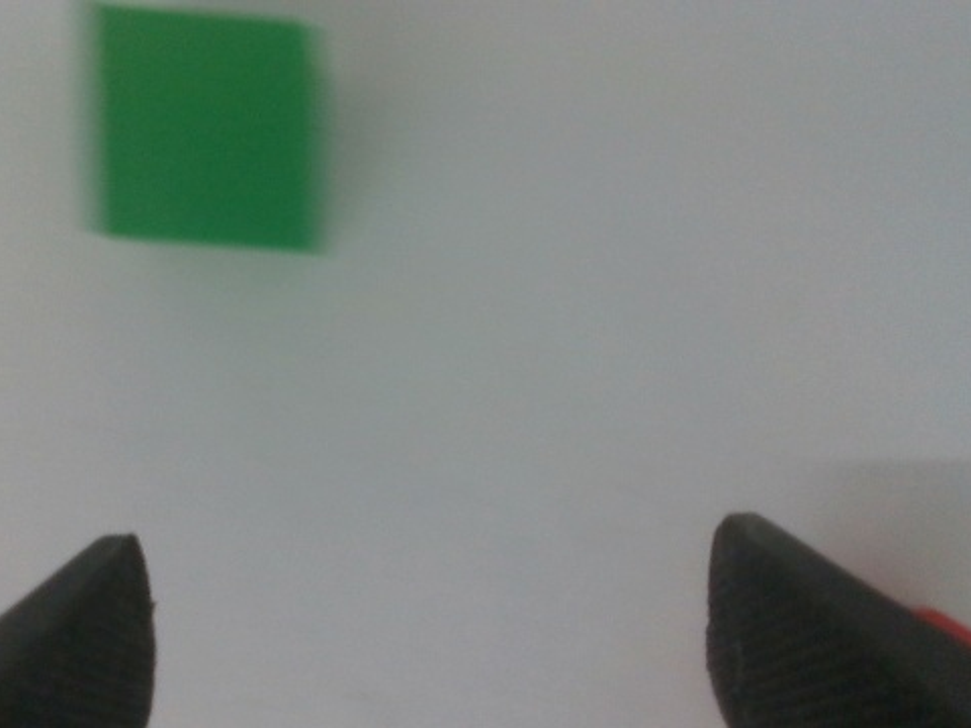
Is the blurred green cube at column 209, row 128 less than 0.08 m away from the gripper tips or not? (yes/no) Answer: no
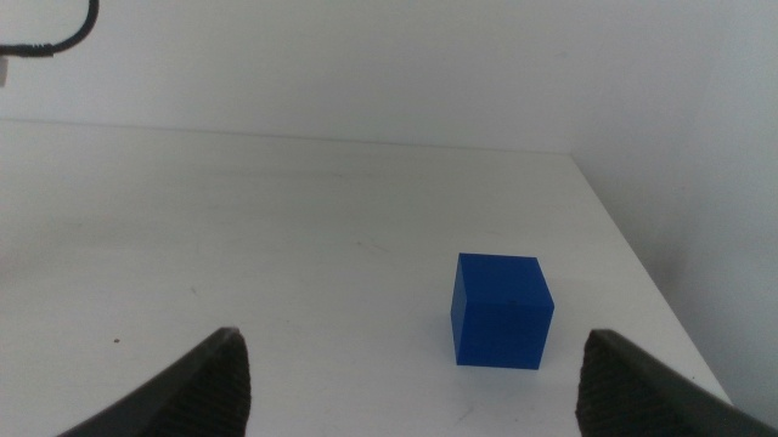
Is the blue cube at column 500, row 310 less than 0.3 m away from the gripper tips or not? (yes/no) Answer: yes
